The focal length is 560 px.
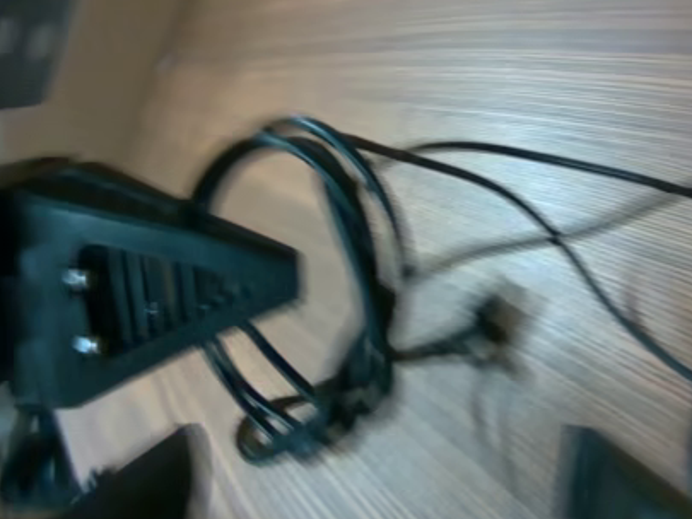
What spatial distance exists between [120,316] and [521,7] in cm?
30.6

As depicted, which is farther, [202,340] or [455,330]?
[455,330]

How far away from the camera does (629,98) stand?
27.2cm

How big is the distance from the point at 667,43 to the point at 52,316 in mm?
291

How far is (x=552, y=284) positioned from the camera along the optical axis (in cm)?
27.9

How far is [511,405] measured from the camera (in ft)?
0.917

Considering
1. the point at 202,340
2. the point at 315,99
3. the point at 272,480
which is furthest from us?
the point at 315,99

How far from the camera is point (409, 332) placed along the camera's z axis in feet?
1.128

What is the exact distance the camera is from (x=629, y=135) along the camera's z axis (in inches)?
10.50

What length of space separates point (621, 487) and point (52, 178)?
0.162m

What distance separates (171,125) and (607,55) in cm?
59.7

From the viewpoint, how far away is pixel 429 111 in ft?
1.253

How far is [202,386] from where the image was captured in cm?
51.5

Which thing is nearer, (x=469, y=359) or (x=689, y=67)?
(x=689, y=67)

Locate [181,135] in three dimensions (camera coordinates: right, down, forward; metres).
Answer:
(-0.205, -0.157, 0.715)

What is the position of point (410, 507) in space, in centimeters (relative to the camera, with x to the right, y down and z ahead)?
(3.7, 13.9, 30.9)

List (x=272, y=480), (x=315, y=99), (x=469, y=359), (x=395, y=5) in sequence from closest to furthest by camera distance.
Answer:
(x=469, y=359)
(x=272, y=480)
(x=395, y=5)
(x=315, y=99)

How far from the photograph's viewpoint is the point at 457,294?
32.3 centimetres

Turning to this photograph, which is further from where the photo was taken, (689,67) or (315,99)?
(315,99)

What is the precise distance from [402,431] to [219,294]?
19.6cm

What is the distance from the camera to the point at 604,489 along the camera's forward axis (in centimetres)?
7.7

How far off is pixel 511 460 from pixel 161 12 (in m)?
0.841

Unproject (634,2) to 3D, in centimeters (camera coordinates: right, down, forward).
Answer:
(15.6, -13.9, 28.3)
